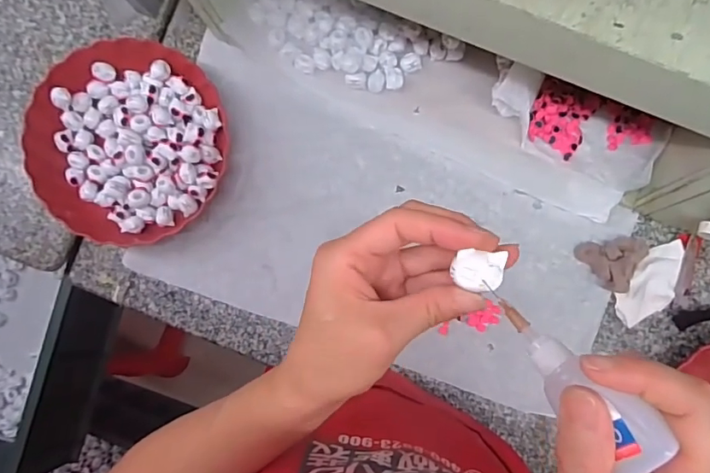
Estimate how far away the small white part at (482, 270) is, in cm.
24.1
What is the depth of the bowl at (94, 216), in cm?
62.0
